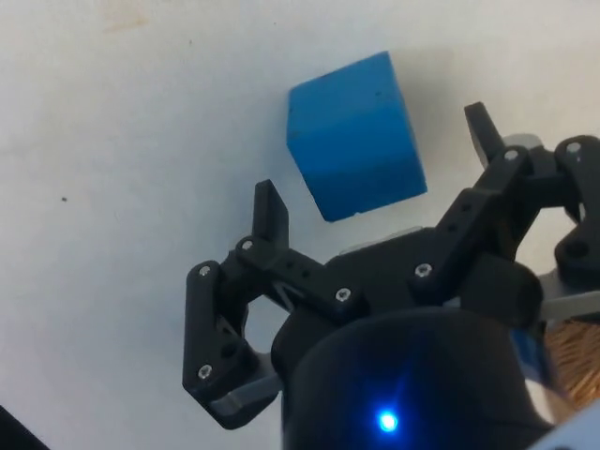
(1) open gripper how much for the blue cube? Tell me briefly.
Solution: A grasp on the blue cube requires a jaw opening of about 5.0 centimetres.
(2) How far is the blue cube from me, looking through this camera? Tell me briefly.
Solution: Along the camera's viewing axis, the blue cube is 23.9 centimetres out.
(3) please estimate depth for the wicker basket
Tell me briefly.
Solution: The camera is separated from the wicker basket by 34.6 centimetres.
